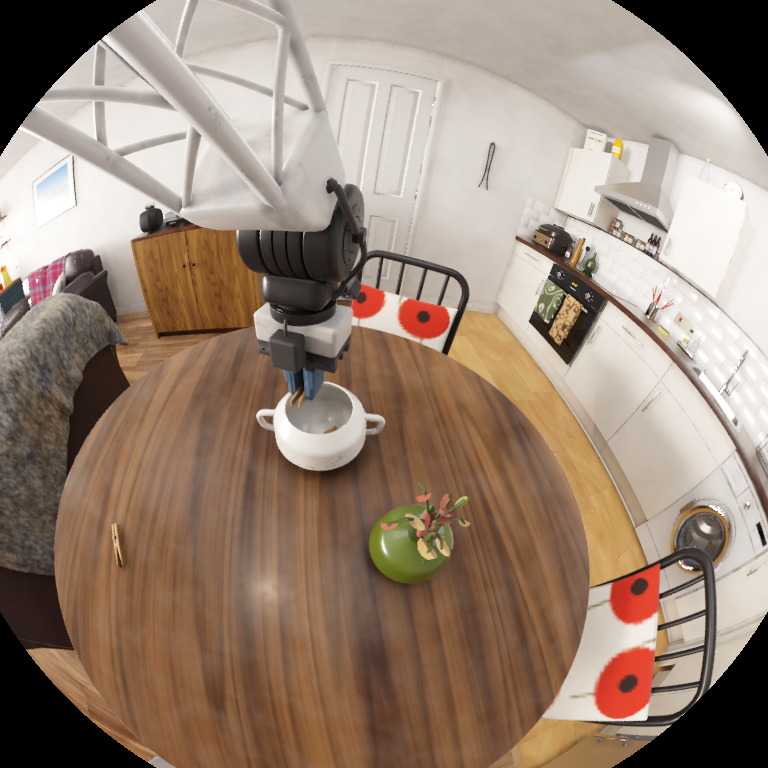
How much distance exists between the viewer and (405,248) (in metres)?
2.13

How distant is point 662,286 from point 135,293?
183.14 inches

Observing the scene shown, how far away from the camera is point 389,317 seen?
85.5cm

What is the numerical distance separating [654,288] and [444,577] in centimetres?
240.7

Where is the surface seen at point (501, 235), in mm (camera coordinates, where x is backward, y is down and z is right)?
(-2103, -1400, 1108)

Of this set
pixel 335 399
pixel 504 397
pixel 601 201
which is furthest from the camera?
pixel 601 201

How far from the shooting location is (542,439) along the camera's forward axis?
50.6 centimetres

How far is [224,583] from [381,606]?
209 mm

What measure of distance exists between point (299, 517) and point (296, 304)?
28.6 centimetres

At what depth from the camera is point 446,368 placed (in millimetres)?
632

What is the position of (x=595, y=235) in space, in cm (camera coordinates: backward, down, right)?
(-167.9, -137.9, 196.5)

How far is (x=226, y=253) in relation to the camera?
1390 millimetres

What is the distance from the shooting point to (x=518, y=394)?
5.861ft

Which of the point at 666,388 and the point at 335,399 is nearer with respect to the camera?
the point at 335,399

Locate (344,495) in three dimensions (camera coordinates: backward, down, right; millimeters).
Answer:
(-374, 166, -59)

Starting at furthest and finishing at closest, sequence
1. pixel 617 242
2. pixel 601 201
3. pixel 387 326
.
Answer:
pixel 617 242 → pixel 601 201 → pixel 387 326

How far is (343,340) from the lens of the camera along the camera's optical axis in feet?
0.90

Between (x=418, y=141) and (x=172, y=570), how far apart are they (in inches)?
99.26

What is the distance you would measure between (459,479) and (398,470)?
10.5 centimetres

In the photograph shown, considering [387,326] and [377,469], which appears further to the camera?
[387,326]

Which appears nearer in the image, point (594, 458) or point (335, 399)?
point (335, 399)

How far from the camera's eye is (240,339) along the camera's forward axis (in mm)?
604

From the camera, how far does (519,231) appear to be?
6.798 feet
